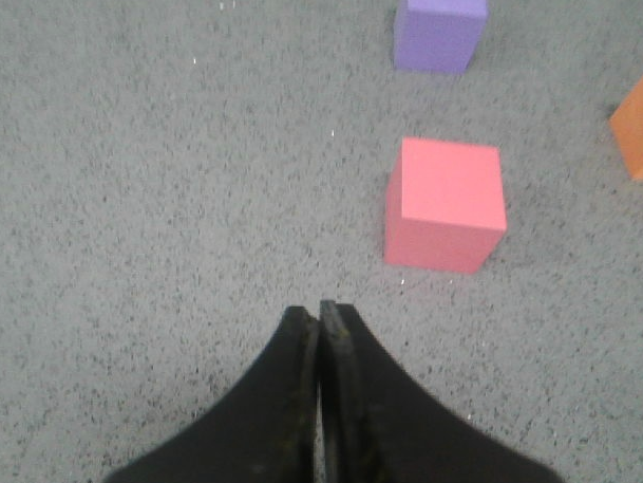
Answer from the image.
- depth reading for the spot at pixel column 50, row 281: 320 mm.
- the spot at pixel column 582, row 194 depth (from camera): 381 mm.
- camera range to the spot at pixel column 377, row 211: 361 mm.
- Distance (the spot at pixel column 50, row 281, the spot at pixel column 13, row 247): 37 mm.
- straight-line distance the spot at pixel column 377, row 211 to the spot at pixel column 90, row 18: 302 mm.
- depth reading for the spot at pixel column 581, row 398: 306 mm.
